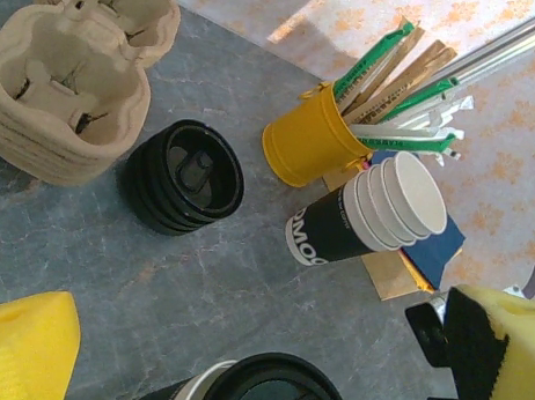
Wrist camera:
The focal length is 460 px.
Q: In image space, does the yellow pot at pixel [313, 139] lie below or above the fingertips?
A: Above
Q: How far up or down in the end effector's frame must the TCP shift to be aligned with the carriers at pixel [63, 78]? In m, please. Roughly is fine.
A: 0.03 m down
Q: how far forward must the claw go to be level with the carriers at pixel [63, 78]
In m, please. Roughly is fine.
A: 0.26 m
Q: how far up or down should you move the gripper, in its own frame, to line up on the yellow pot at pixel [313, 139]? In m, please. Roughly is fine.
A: 0.15 m down
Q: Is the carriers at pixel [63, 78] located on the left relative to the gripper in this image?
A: Yep
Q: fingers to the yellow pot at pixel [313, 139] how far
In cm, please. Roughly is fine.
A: 44 cm
